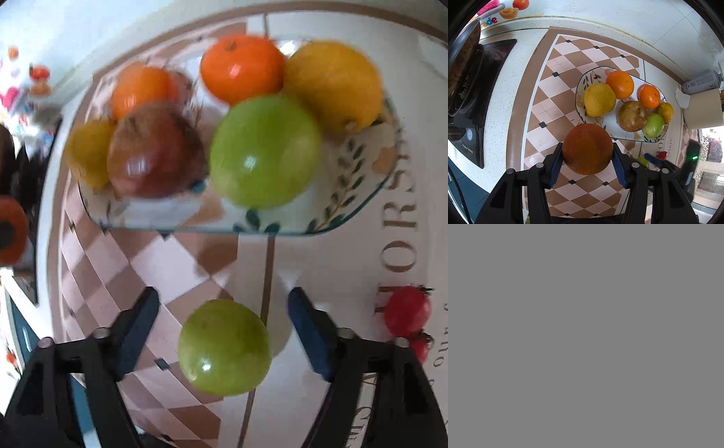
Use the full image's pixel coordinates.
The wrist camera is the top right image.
The distance from the camera to the pomegranate @ 632,116 is 18.3 cm.
Between the lemon @ 599,99 and the green apple @ 653,125, the one that comes first in depth is the lemon.
